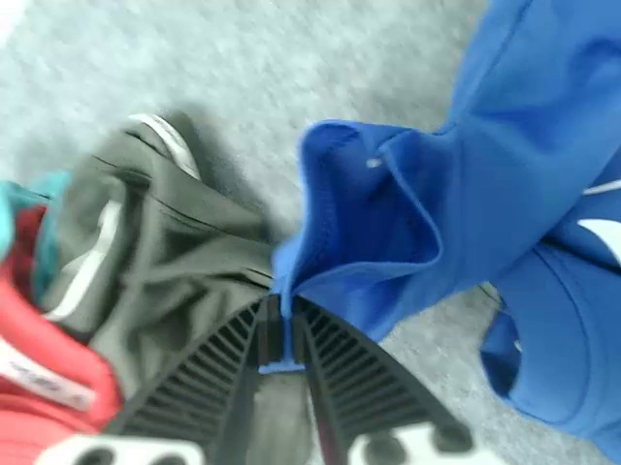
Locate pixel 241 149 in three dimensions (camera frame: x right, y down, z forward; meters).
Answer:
(-0.031, -0.041, 0.226)

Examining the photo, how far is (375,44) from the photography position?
20.2 centimetres

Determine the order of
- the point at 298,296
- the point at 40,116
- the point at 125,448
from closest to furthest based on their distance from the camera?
the point at 125,448
the point at 298,296
the point at 40,116

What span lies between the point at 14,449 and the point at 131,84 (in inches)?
7.63

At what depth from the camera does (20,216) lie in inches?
8.62

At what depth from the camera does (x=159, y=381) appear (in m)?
0.093

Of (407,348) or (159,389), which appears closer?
(159,389)

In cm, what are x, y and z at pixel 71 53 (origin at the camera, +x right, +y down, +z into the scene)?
(-14.4, -11.0, 27.8)

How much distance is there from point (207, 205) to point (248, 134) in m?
0.048

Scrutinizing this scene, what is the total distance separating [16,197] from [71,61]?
0.340ft

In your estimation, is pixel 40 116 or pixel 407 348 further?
pixel 40 116

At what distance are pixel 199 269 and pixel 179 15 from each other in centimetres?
15.4

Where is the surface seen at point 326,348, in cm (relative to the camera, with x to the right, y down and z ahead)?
(0.6, 2.8, 10.3)

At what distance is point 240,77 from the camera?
8.96 inches

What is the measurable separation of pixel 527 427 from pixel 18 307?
8.23 inches

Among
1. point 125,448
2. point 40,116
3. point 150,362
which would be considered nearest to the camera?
point 125,448

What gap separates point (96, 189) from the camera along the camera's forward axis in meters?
0.207

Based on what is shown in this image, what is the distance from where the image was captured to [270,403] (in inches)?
7.87

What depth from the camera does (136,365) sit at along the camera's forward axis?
17.3 cm

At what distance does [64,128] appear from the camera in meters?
0.279

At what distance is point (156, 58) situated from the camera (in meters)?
0.254

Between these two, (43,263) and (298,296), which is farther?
(43,263)

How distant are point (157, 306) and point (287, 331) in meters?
0.085
